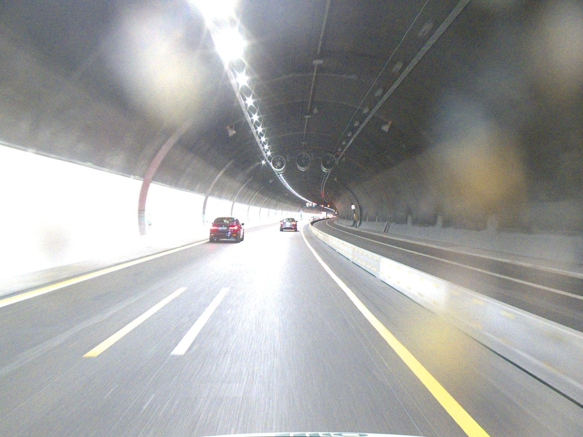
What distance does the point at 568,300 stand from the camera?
37.5 feet

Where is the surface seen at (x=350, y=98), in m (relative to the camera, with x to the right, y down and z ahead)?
(3.32, -6.44, 33.22)

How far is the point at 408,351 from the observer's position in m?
6.81

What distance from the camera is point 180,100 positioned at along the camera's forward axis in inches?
945

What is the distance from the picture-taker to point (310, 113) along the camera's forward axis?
125 ft

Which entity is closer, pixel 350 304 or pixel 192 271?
pixel 350 304

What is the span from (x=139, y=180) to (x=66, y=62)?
1257 centimetres

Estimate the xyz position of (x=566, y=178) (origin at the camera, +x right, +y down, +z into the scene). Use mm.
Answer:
(9649, -1348, 20650)

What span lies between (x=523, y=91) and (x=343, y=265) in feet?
27.2

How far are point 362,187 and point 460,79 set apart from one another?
48.4 m

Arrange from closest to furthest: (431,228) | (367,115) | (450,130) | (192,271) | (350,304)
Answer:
1. (350,304)
2. (192,271)
3. (450,130)
4. (367,115)
5. (431,228)

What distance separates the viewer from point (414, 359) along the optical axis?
6.41 meters

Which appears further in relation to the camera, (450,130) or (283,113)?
(283,113)

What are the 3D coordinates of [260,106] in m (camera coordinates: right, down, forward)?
(-1.79, -6.19, 33.89)

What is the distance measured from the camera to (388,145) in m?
41.5

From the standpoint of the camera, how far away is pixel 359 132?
41694 mm

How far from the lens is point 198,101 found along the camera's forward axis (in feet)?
84.6

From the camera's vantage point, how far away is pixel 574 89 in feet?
56.6

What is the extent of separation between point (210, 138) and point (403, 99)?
11.6 m

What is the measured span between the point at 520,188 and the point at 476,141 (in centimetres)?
330

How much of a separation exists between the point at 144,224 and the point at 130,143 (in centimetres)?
651

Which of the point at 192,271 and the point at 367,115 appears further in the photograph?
the point at 367,115

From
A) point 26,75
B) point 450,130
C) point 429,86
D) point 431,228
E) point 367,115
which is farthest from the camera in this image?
point 431,228
